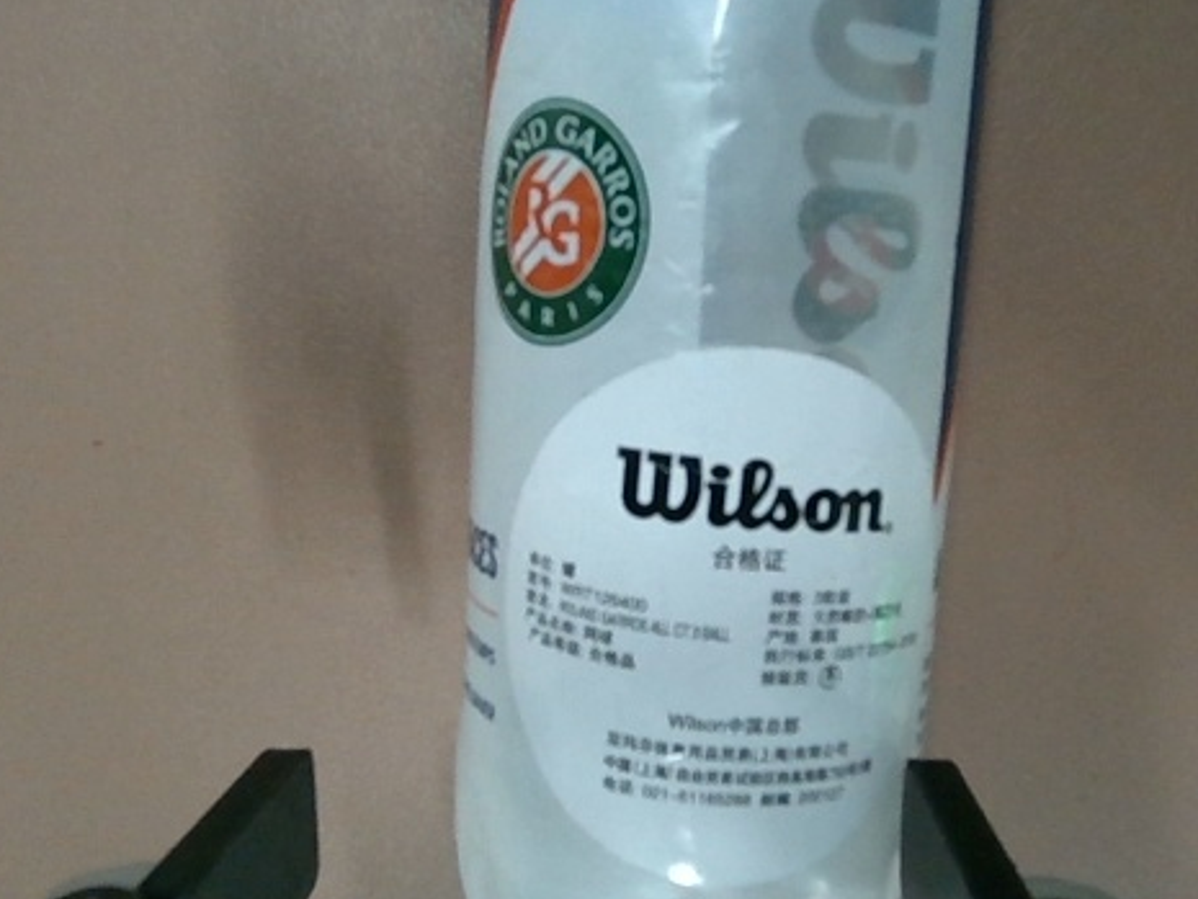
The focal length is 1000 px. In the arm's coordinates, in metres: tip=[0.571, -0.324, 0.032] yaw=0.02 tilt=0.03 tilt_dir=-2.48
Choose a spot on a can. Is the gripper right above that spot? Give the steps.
Can: pixel (707, 325)
Going straight down, the gripper lands at: (609, 816)
Gap right in the image ≈ 0.018 m
Gap up in the image ≈ 0.080 m
Image right, in the arm's axes = (cos(yaw), sin(yaw)) = (cos(0.02), sin(0.02)) = (1.000, 0.020)
Image up, in the arm's axes = (-sin(yaw), cos(yaw)) = (-0.020, 1.000)
Move = gap right × image right + gap up × image up = 0.018 × (1.000, 0.020) + 0.080 × (-0.020, 1.000) = (0.016, 0.080) m
Target = tip + move = (0.571, -0.324) + (0.016, 0.080) = (0.587, -0.244) m
Length of the move = √(0.016² + 0.080²) = 0.082 m
Lined up (within 0.02 m)? 0.082 ≥ 0.02, so no
